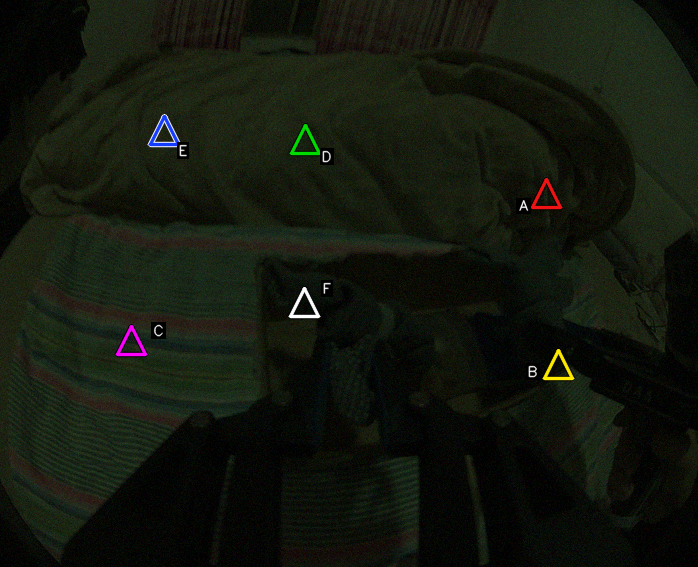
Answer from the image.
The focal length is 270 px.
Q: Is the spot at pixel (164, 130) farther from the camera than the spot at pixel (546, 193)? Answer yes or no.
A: no
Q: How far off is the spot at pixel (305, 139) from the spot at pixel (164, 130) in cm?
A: 18.6 cm
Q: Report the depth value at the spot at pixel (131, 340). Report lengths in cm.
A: 16.3 cm
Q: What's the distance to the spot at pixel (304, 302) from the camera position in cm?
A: 11.8 cm
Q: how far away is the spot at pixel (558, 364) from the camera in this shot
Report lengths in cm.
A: 13.6 cm
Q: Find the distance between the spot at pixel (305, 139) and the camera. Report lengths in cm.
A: 26.7 cm
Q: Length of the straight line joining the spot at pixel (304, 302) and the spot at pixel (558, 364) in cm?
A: 17.3 cm
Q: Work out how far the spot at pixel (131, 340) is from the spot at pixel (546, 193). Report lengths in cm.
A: 53.2 cm
